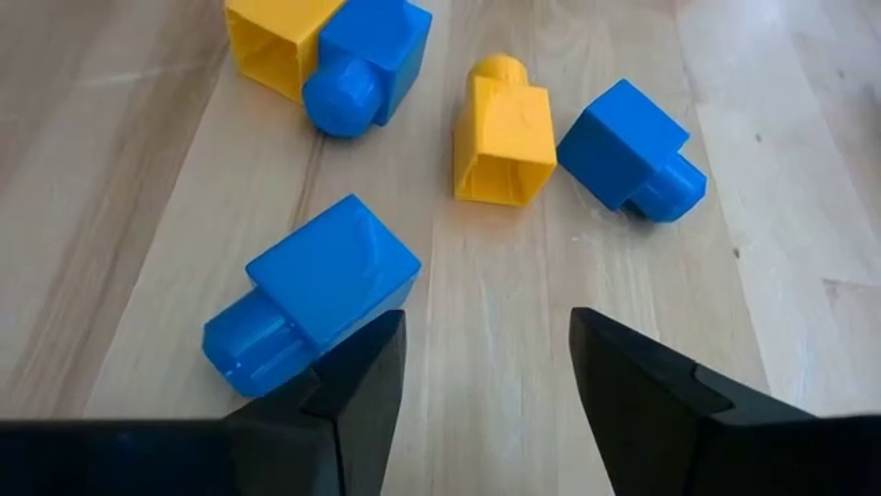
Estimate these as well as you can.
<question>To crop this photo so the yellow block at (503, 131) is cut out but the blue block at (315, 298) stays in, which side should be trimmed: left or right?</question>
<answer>Right</answer>
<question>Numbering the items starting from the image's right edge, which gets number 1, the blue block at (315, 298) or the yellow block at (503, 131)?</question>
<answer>The yellow block</answer>
